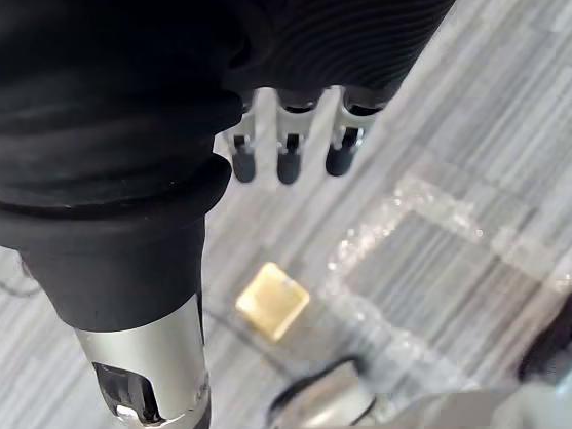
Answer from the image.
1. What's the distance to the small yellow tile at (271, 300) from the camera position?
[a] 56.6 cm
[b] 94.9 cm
[a] 56.6 cm
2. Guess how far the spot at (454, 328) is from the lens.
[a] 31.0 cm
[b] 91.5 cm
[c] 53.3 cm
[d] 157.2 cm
[c] 53.3 cm
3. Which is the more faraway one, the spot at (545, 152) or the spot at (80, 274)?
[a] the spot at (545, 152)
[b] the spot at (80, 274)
[a] the spot at (545, 152)
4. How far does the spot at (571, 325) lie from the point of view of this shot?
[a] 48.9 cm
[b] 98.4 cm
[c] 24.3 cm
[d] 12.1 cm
[a] 48.9 cm
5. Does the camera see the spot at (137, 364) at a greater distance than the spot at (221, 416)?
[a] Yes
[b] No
[b] No
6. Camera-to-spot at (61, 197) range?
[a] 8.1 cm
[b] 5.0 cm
[b] 5.0 cm
